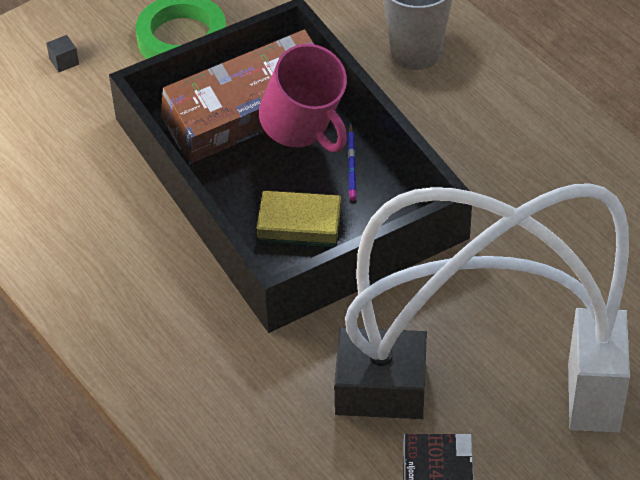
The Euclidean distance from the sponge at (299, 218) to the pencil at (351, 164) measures 12 centimeters.
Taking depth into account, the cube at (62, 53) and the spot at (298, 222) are 41 centimeters apart.
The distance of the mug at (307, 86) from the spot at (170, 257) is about 26 centimeters.
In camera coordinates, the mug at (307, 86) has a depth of 203 centimeters.
